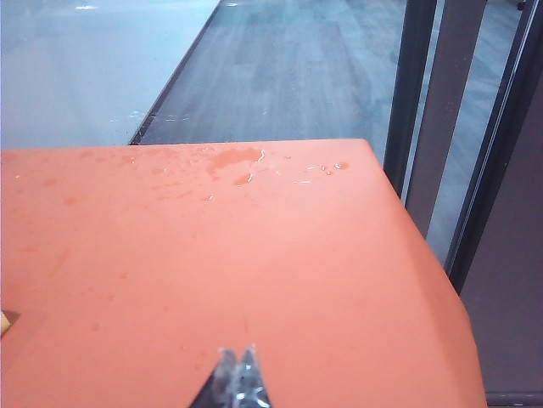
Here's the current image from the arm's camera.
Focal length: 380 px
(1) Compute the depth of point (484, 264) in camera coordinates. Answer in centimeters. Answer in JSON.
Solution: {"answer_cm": 57.8}
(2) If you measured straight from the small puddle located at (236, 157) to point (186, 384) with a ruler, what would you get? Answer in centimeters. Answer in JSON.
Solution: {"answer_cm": 27.4}
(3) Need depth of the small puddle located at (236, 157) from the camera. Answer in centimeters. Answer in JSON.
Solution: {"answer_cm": 46.3}
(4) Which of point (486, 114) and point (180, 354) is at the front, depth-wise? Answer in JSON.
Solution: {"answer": "point (180, 354)"}
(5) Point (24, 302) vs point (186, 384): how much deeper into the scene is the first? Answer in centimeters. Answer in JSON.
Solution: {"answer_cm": 5.8}
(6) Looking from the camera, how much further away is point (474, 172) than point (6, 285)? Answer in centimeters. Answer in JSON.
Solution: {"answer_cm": 19.6}
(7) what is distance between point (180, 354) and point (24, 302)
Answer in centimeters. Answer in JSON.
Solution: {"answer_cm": 14.2}
